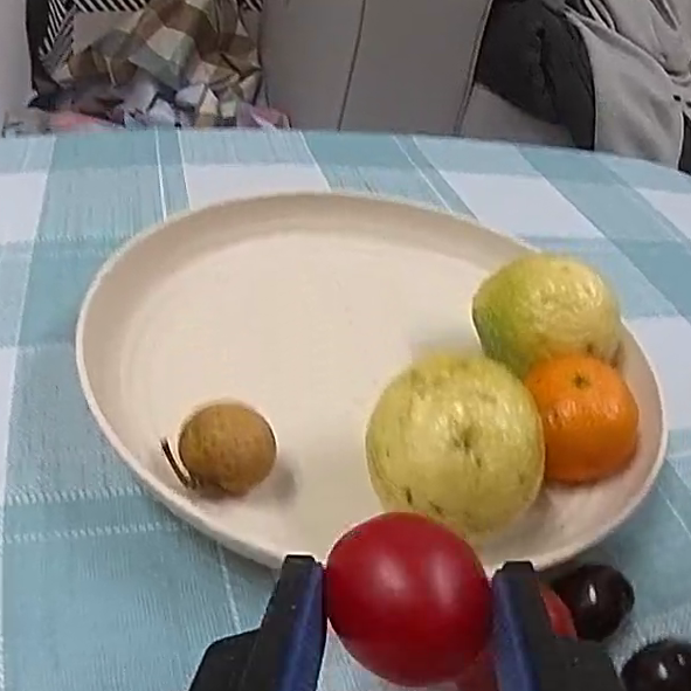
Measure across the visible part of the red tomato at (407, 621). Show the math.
Real span ≈ 3.0 cm
Opposite edges: (407, 513), (407, 685)
Span in the image = 685 - 513 = 172 px
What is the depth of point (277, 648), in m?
0.09
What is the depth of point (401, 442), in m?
0.18
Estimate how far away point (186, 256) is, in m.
0.27
